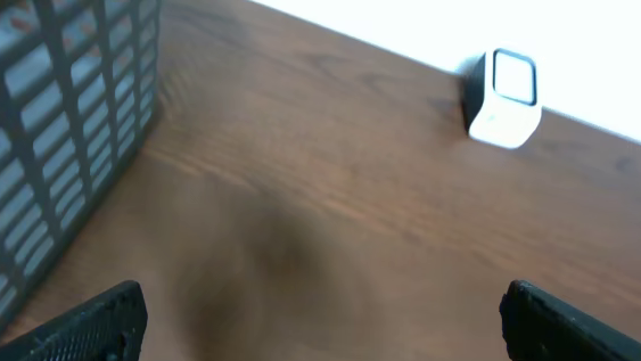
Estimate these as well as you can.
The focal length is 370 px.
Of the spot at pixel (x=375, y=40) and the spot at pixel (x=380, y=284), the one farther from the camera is the spot at pixel (x=375, y=40).
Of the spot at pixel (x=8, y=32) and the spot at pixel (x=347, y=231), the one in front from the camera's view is the spot at pixel (x=8, y=32).
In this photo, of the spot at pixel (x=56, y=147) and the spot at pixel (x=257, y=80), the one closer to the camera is the spot at pixel (x=56, y=147).
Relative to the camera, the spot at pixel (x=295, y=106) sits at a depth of 47 centimetres.
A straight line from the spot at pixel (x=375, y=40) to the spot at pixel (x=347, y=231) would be 35 centimetres long.
